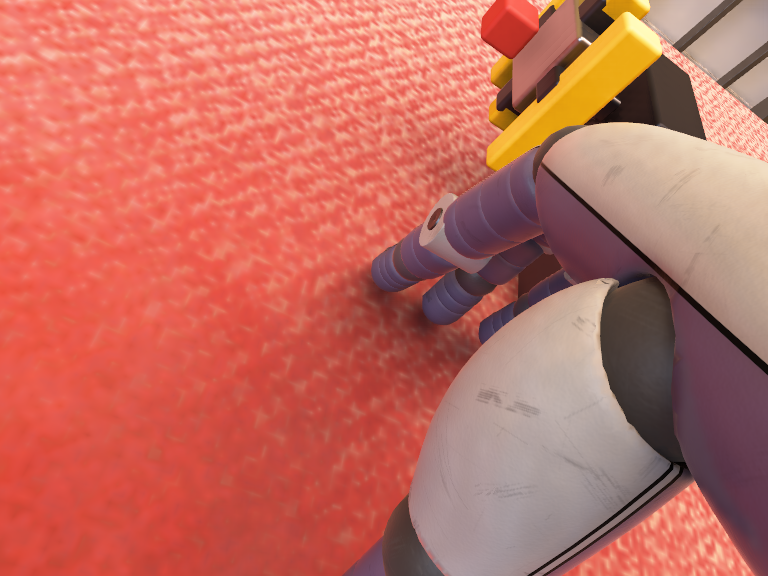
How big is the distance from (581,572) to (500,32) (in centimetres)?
19.3

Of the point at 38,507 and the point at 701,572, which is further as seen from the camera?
the point at 701,572

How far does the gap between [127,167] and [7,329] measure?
2.55 inches

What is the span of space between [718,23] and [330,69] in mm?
936

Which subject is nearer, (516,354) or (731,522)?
(731,522)

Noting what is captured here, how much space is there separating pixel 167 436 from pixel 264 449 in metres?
0.027

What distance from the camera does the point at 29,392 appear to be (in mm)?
153

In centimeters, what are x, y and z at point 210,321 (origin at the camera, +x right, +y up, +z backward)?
(-5.2, -1.0, -18.8)

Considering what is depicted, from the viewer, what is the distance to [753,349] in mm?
62

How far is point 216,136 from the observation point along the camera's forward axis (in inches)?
8.85

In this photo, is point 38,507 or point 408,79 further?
point 408,79

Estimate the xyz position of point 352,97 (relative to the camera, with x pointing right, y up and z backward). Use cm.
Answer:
(-1.4, 8.4, -27.9)

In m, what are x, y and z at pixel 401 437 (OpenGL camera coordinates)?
(0.006, -0.049, -0.205)

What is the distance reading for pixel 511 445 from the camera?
84mm

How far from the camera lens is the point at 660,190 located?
3.49 inches

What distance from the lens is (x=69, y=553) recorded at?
141 mm

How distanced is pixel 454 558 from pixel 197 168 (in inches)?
6.35

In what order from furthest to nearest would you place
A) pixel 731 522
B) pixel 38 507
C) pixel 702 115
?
pixel 702 115 > pixel 38 507 > pixel 731 522

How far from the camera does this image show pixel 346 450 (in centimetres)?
19.2

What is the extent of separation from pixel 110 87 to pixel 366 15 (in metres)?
0.153

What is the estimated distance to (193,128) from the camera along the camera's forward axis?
221mm

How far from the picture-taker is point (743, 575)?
26.6cm

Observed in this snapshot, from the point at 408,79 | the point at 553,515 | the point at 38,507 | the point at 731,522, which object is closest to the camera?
the point at 731,522
